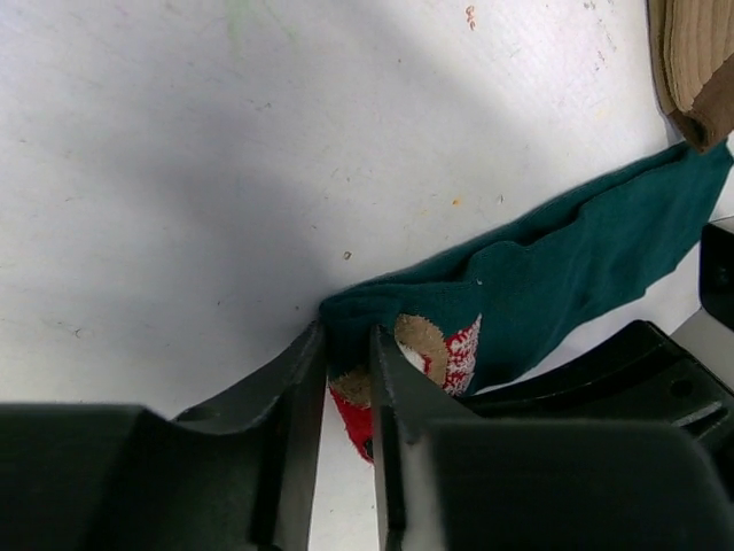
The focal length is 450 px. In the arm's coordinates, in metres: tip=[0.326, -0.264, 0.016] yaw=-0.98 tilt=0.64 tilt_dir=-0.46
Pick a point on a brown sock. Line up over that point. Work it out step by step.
Brown sock: pixel (692, 31)
Spot straight below the gripper: (347, 331)
Offset right in the picture ≈ 0.136 m
Offset up in the picture ≈ 0.084 m
Picture right, in the arm's axes = (cos(yaw), sin(yaw)) = (cos(-0.98), sin(-0.98)) = (0.557, -0.830)
Picture up, in the arm's axes = (-sin(yaw), cos(yaw)) = (0.830, 0.557)
Move = offset right × picture right + offset up × picture up = 0.136 × (0.557, -0.830) + 0.084 × (0.830, 0.557) = (0.145, -0.066) m
Target = tip + move = (0.326, -0.264) + (0.145, -0.066) = (0.471, -0.330) m
Distance to move = √(0.145² + (-0.066)²) = 0.159 m
Lined up already (within 0.02 m)? 0.159 ≥ 0.02, so no
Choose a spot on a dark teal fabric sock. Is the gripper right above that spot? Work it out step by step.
Dark teal fabric sock: pixel (502, 295)
Spot straight below the gripper: (347, 331)
Offset right in the picture ≈ 0.073 m
Offset up in the picture ≈ -0.012 m (measured parallel to the ground, though from here the point appears above the landing spot)
Picture right, in the arm's axes = (cos(yaw), sin(yaw)) = (cos(-0.98), sin(-0.98)) = (0.557, -0.830)
Picture up, in the arm's axes = (-sin(yaw), cos(yaw)) = (0.830, 0.557)
Move = offset right × picture right + offset up × picture up = 0.073 × (0.557, -0.830) + (-0.012) × (0.830, 0.557) = (0.031, -0.067) m
Target = tip + move = (0.326, -0.264) + (0.031, -0.067) = (0.357, -0.331) m
Distance to move = √(0.031² + (-0.067)²) = 0.074 m
Lined up (within 0.02 m)? 0.074 ≥ 0.02, so no
